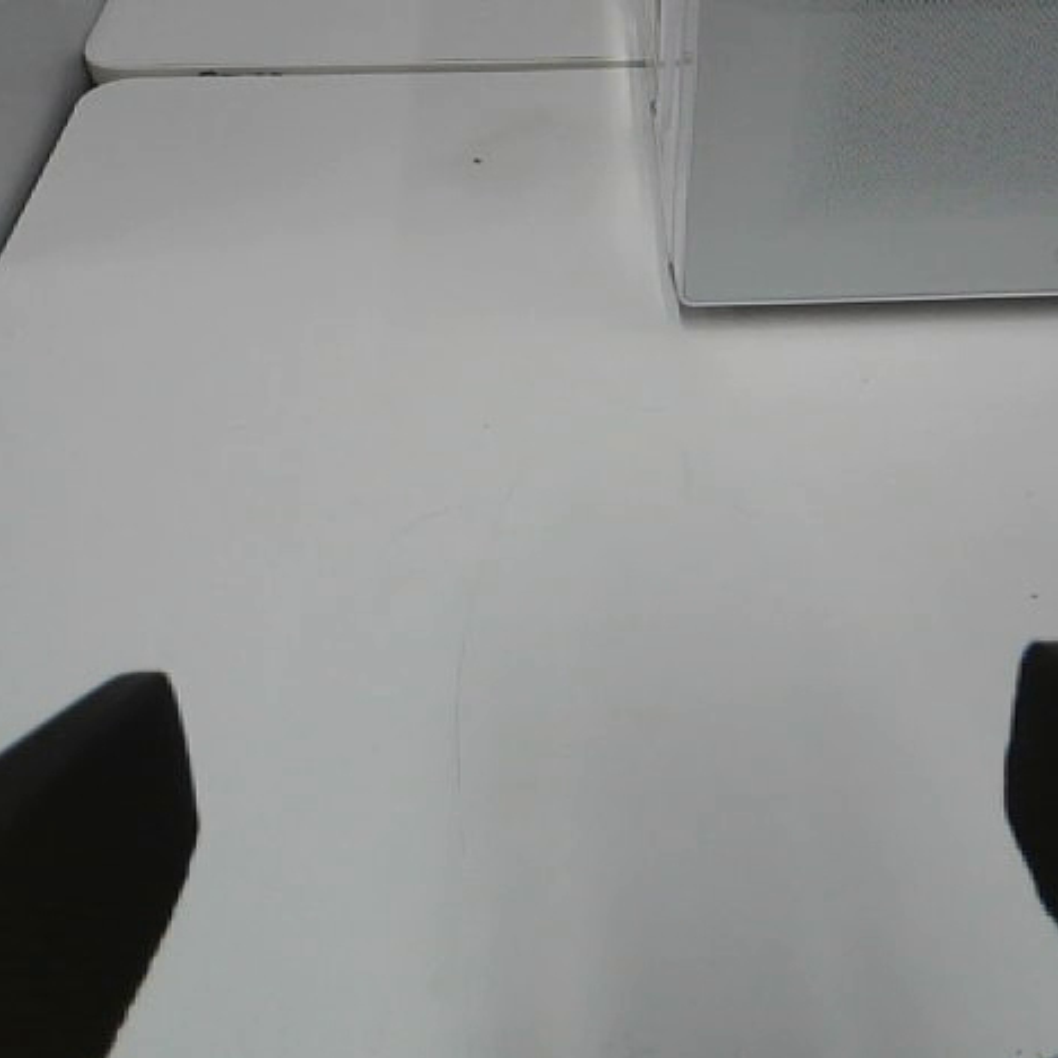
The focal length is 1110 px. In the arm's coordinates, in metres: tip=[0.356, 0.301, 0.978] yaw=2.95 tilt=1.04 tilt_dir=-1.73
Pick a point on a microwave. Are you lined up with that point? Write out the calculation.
Microwave: at (860, 147)
Spot straight below the gripper: below the picture
Offset right in the picture ≈ 0.105 m
Offset up in the picture ≈ 0.358 m
Picture right, in the arm's axes = (cos(yaw), sin(yaw)) = (cos(2.95), sin(2.95)) = (-0.982, 0.190)
Picture up, in the arm's axes = (-sin(yaw), cos(yaw)) = (-0.190, -0.982)
Move = offset right * picture right + offset up * picture up = 0.105 * (-0.982, 0.190) + 0.358 * (-0.190, -0.982) = (-0.171, -0.332) m
Target = tip + move = (0.356, 0.301) + (-0.171, -0.332) = (0.185, -0.031) m
Length of the move = sqrt((-0.171)^2 + (-0.332)^2) = 0.373 m
Lined up (within 0.02 m)? 0.373 >= 0.02, so no
